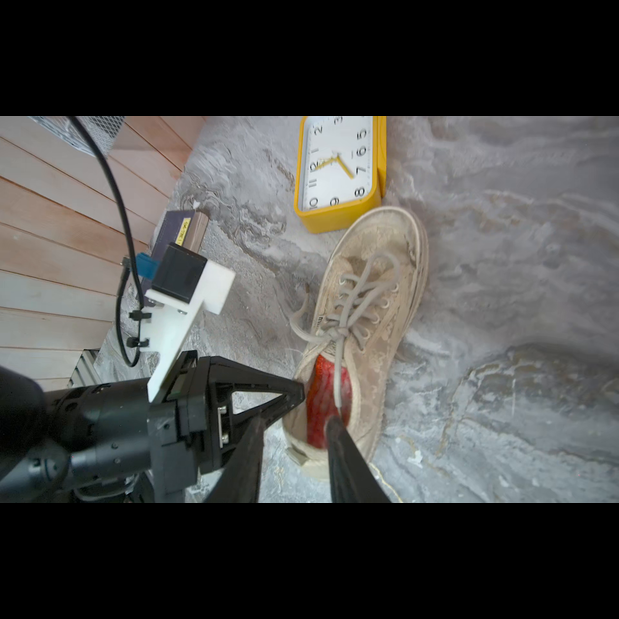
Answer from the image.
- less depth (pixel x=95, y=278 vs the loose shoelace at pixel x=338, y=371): the loose shoelace at pixel x=338, y=371
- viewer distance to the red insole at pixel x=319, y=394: 7.2 in
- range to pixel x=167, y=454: 4.6 in
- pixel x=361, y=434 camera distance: 6.4 in
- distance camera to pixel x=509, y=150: 8.5 in
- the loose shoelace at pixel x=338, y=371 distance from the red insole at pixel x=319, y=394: 1.2 in
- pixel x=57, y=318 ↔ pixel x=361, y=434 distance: 24.2 in
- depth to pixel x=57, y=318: 17.4 in
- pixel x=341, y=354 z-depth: 6.5 in
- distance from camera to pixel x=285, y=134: 14.0 in
